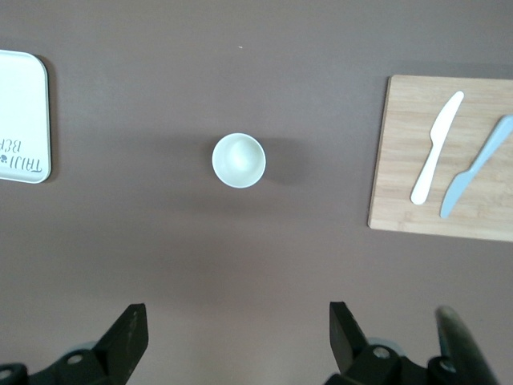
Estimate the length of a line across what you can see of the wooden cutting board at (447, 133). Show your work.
Real span ≈ 23.6 cm
Edge pixels: (440, 234), (451, 78)
Span in pixels = √((451 - 440)² + (234 - 78)²) = 156 px
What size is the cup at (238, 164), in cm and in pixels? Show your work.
Real span ≈ 8.0 cm
Edge pixels: (238, 133), (238, 188)
Span in pixels = 188 - 133 = 55 px
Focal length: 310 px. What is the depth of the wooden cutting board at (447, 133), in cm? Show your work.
Distance = focal length · real span / span in pixels = 310 · 23.6 / 156 = 46.9 cm
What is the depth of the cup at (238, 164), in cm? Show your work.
Distance = focal length · real span / span in pixels = 310 · 8.0 / 55 = 45.1 cm
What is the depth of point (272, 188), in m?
0.518
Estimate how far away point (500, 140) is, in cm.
45.1
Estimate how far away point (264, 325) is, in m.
0.578
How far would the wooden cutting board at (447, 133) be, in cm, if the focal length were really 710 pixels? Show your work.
Distance = focal length · real span / span in pixels = 710 · 23.6 / 156 = 107.4 cm
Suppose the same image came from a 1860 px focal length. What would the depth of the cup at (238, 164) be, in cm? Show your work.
Distance = focal length · real span / span in pixels = 1860 · 8.0 / 55 = 270.5 cm
